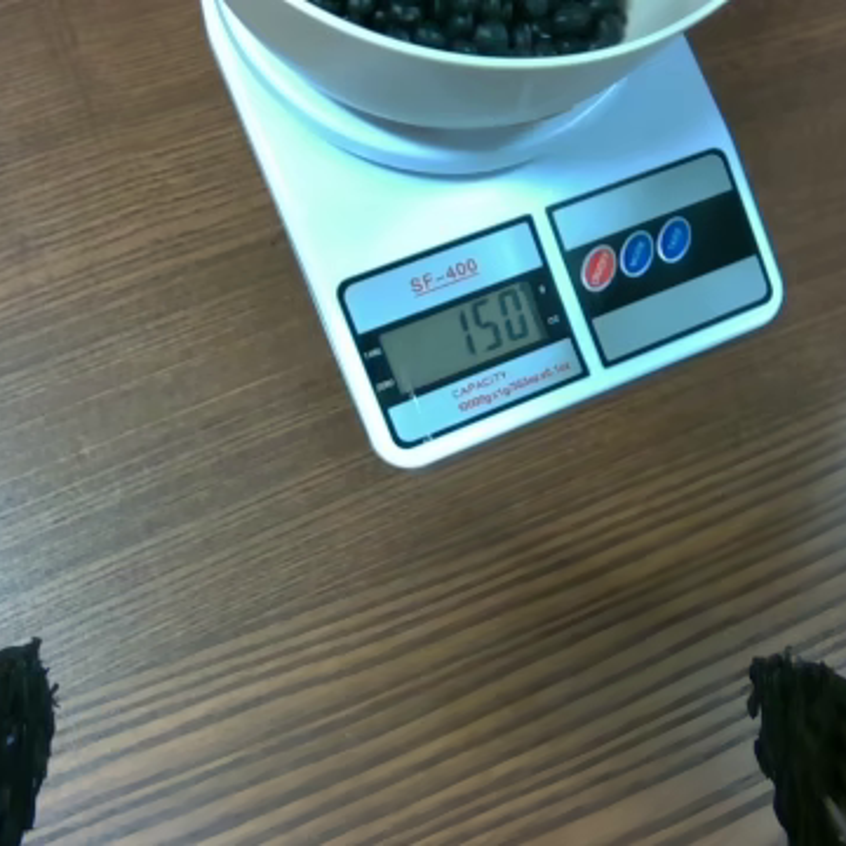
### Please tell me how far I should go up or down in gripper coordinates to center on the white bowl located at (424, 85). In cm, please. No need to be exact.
7 cm up

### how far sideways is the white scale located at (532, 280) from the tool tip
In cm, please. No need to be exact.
4 cm right

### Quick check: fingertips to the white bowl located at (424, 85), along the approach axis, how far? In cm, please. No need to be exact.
12 cm

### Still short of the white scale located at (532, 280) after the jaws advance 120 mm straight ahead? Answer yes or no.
yes

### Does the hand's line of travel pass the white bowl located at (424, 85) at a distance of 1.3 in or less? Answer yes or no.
no

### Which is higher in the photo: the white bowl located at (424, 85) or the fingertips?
the white bowl located at (424, 85)

